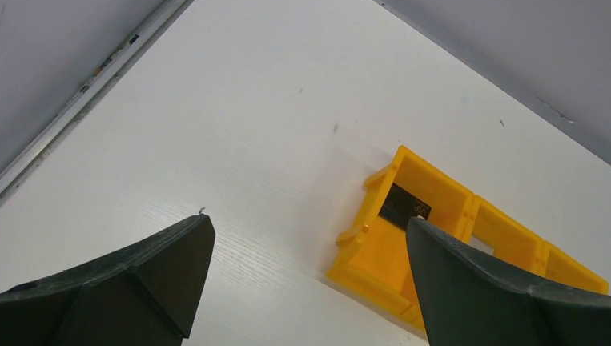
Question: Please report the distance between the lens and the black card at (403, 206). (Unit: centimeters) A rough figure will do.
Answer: 48cm.

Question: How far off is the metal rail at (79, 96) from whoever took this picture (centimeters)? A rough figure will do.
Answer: 42cm.

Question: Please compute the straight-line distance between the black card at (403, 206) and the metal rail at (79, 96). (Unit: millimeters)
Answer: 433mm.

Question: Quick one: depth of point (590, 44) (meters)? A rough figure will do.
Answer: 0.54m.

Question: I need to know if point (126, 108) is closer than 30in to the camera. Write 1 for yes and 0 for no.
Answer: 1

